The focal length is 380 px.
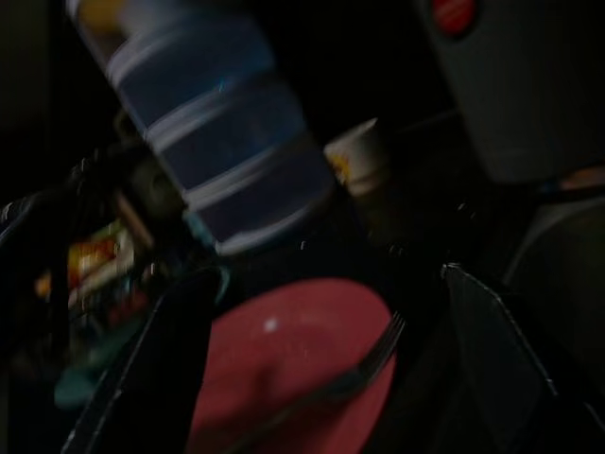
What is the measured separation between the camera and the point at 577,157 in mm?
318

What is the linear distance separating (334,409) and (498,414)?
13.9 centimetres

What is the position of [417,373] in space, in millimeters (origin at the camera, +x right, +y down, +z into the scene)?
(67, 87, 216)

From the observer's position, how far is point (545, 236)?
1.049ft

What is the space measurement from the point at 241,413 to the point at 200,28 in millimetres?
494

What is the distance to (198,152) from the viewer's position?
565mm

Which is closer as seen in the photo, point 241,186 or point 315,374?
point 315,374

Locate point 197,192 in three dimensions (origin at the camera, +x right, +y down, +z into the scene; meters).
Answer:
(-0.151, -0.041, 0.559)

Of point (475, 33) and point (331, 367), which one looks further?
point (475, 33)

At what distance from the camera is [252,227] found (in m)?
0.571

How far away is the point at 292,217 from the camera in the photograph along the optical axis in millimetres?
563

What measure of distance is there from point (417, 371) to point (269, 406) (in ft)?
0.298

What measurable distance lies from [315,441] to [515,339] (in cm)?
14.8

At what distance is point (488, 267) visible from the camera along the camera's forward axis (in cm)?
30.0

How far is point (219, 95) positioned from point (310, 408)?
44.4 centimetres

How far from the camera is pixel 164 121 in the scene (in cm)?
53.1

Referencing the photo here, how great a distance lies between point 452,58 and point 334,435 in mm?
287

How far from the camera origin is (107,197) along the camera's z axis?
79.8 cm

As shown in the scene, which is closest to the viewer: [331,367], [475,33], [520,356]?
[520,356]

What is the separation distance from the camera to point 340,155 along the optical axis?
547mm

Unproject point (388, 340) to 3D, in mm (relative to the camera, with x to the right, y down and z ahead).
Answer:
(50, 67, 213)

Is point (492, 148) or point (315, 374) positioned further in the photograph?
point (492, 148)

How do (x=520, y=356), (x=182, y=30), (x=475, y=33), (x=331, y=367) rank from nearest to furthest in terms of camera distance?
(x=520, y=356), (x=331, y=367), (x=475, y=33), (x=182, y=30)
